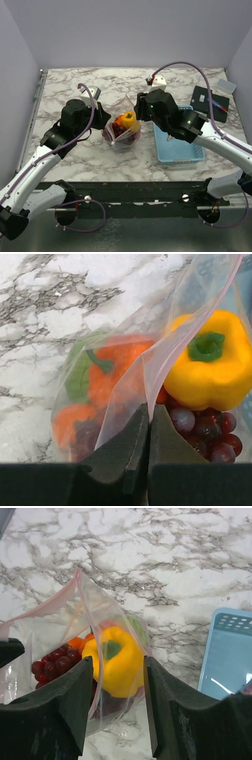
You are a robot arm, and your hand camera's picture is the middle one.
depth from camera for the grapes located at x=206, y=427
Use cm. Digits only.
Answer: 22.6
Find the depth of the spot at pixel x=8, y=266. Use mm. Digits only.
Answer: 424
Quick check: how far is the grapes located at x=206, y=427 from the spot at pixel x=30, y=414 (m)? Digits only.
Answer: 0.232
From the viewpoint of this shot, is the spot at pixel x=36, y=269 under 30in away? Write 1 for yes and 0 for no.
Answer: 1
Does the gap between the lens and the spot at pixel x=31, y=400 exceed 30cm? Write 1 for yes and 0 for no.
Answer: 1
